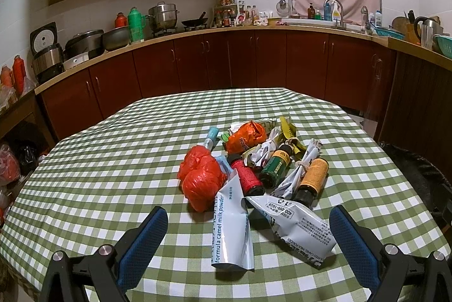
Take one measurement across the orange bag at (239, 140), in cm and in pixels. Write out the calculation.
True size ≈ 6.3 cm
Opposite edges: (225, 148), (264, 127)
Size in pixels = √((264 - 225)² + (148 - 127)²) = 44 px
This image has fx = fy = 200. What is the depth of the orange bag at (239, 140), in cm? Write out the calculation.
Depth = focal length × true size / size in pixels = 200 × 6.3 / 44 = 28.6 cm
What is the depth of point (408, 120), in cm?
52.2
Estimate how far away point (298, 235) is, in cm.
15.9
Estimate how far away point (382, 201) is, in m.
0.196
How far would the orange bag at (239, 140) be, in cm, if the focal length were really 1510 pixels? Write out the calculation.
Depth = focal length × true size / size in pixels = 1510 × 6.3 / 44 = 216.2 cm
